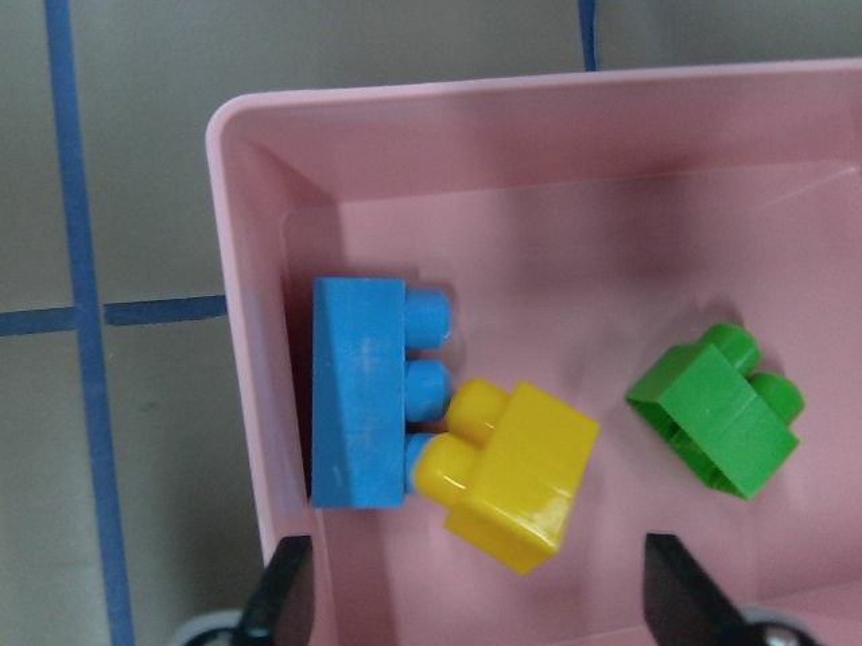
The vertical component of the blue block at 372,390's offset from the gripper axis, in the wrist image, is 0.8 inches up.
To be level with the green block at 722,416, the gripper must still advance 4.6 inches.
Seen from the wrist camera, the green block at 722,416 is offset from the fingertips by 4.5 inches right.
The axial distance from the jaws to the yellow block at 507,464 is 3.2 inches.
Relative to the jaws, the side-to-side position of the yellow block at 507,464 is 0.6 inches right.
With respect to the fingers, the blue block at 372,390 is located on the left.
